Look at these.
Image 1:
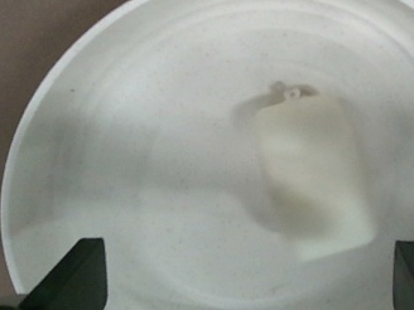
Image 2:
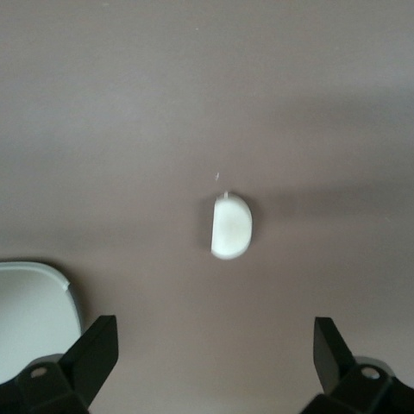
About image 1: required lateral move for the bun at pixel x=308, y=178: right
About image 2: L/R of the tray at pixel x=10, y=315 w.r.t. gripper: left
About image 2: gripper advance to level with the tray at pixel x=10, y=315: 19.2 cm
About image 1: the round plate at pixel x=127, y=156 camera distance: 19.0 cm
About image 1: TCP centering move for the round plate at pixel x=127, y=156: left 4.9 cm / up 3.2 cm
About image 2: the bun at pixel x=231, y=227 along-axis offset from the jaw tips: 18.8 cm
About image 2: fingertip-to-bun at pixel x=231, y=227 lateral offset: right 0.5 cm
